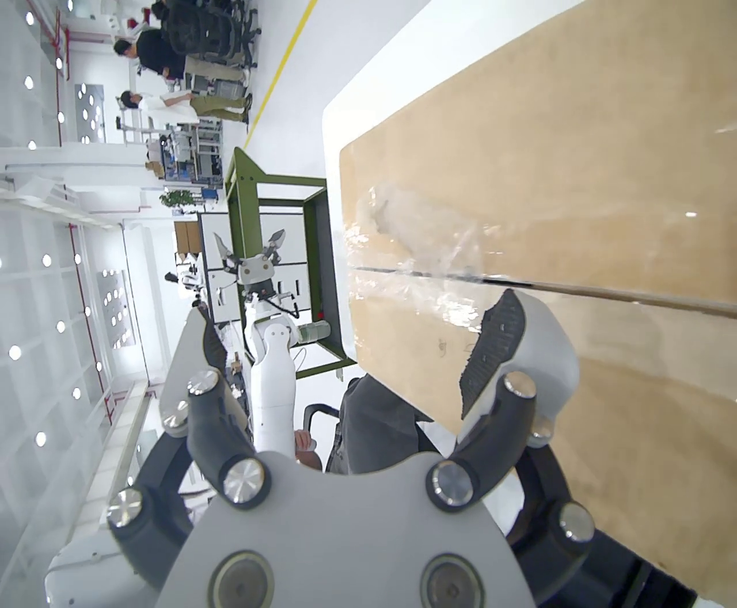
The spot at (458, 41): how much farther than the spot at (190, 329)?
21.4 cm
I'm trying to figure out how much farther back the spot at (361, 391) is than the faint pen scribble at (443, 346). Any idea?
51.2 cm
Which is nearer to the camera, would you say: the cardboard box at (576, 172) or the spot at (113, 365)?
the cardboard box at (576, 172)
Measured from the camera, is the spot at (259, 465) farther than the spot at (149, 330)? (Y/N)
N
